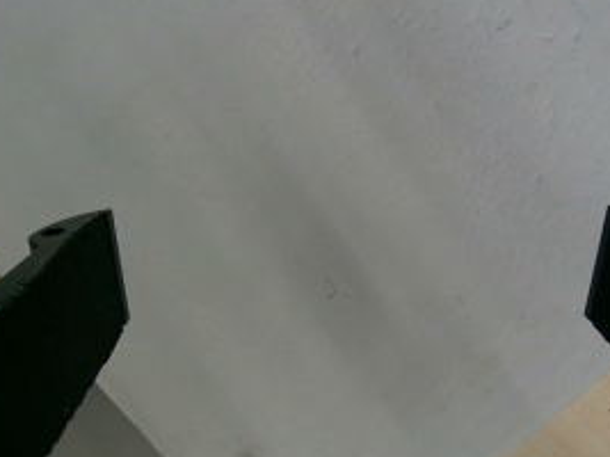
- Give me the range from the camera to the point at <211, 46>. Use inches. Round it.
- approx. 8 inches
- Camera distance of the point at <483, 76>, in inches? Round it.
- approx. 8 inches
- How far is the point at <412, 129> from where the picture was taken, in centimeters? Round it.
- approx. 20 centimeters
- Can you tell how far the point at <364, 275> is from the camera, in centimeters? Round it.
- approx. 20 centimeters
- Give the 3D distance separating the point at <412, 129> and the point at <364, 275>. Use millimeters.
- approx. 63 millimeters
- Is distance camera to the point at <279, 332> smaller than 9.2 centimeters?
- no
